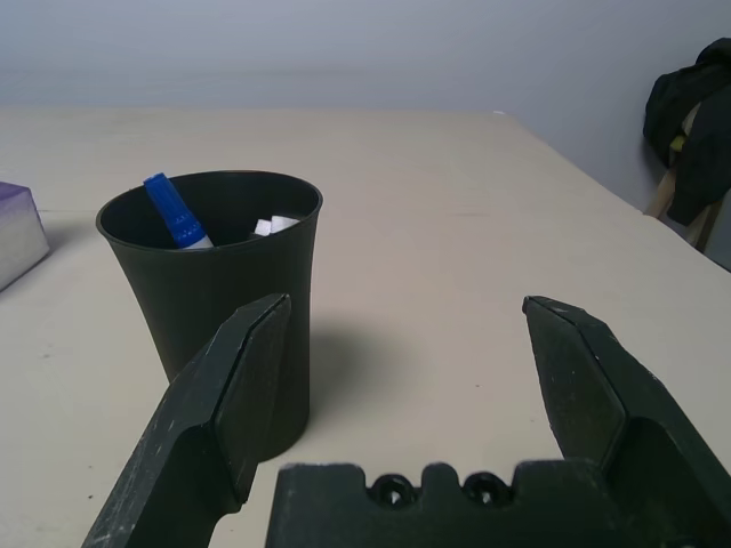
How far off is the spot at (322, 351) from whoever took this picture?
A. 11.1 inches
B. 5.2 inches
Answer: A. 11.1 inches
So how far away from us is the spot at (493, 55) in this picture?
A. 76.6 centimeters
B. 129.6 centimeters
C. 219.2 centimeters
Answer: B. 129.6 centimeters
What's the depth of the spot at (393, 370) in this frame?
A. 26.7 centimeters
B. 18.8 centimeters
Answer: A. 26.7 centimeters
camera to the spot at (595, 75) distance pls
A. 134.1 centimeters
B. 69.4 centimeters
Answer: A. 134.1 centimeters
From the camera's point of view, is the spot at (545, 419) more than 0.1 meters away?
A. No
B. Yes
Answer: B. Yes
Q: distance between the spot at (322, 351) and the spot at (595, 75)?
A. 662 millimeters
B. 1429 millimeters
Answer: B. 1429 millimeters
